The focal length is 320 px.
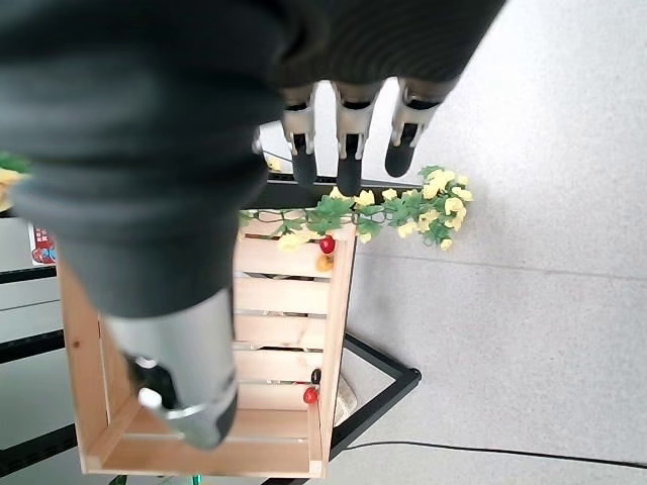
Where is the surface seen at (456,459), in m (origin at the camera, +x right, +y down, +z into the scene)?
(0.380, 0.517, 0.822)

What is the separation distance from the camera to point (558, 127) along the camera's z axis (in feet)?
1.953

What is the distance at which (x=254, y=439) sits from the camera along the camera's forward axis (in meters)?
0.531

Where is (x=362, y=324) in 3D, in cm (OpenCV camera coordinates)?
(17.1, 21.1, 100.6)

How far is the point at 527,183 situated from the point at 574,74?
0.199 meters

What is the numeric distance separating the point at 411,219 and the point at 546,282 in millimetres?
367

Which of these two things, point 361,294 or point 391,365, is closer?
point 391,365

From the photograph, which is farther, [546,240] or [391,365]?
[391,365]

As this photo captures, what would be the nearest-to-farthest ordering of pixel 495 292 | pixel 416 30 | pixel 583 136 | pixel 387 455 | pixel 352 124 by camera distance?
pixel 416 30
pixel 352 124
pixel 583 136
pixel 495 292
pixel 387 455

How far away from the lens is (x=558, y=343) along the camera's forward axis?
63.2cm

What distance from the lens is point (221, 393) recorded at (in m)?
0.072

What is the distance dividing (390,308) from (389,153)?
31.58 inches

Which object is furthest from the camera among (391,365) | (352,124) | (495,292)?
(391,365)

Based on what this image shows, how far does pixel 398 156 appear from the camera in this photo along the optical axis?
16.4cm

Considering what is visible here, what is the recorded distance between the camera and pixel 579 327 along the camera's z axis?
0.605 meters

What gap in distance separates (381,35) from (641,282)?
72.7 centimetres

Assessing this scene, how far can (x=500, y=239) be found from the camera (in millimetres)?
688

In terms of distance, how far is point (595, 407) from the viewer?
1.956ft

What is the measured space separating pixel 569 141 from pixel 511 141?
0.097 metres

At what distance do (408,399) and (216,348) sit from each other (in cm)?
97.0

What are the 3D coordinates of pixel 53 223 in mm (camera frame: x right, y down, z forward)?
(-40, -5, 50)

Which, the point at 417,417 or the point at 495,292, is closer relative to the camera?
the point at 495,292

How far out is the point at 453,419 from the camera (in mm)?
813
